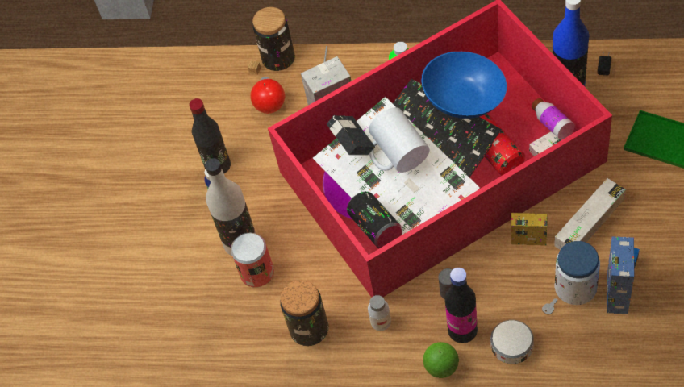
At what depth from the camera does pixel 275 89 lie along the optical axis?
2825 mm

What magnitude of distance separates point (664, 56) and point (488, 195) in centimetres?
63.0

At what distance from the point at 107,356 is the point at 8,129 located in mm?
681

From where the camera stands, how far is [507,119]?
2783mm

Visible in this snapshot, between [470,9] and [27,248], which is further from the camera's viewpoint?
[470,9]

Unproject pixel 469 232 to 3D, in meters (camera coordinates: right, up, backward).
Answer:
(0.266, -0.082, -2.583)

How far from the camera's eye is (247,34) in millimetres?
3963

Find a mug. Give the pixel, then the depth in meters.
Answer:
(398, 141), 2.562 meters

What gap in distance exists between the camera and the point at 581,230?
2564 mm

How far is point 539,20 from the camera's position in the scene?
3855mm

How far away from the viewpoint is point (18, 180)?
2.854 meters

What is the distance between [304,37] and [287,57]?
1.034m

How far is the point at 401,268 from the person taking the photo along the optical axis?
2530 mm

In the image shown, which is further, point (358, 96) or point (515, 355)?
point (358, 96)

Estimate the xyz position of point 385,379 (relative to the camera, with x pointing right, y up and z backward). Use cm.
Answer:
(8.6, -37.2, -247.8)

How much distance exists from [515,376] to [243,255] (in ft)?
1.973

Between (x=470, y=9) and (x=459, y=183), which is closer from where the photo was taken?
(x=459, y=183)

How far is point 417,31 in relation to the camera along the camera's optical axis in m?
3.887
